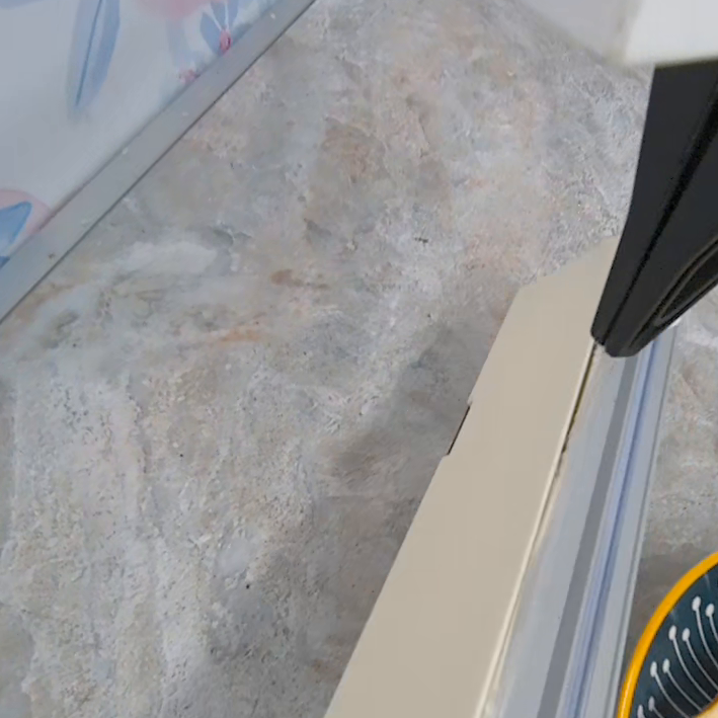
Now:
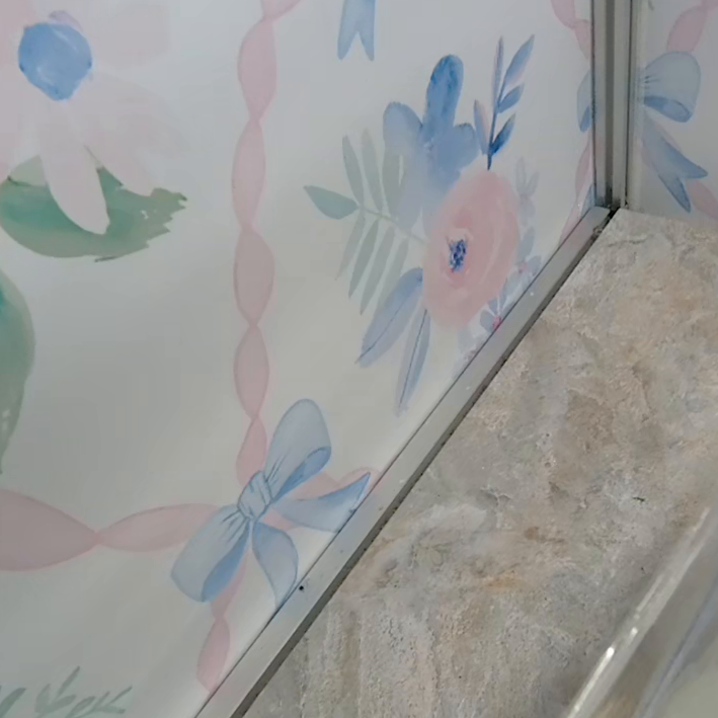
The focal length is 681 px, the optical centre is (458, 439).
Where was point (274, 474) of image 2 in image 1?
out of view
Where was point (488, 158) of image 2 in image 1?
out of view
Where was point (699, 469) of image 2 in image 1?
[491, 210]
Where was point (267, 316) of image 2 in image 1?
out of view
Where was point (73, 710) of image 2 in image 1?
out of view
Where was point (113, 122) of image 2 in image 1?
out of view
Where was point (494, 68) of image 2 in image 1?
out of view
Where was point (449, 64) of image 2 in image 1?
out of view
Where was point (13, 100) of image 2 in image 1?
out of view
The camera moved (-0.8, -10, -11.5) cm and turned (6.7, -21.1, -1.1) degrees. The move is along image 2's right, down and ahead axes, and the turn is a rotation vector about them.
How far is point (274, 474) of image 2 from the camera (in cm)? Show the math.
In image 1: out of view, so can't triangulate
Estimated depth: about 46.2 cm
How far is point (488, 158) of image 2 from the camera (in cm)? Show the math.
In image 1: out of view, so can't triangulate
Estimated depth: about 55.8 cm
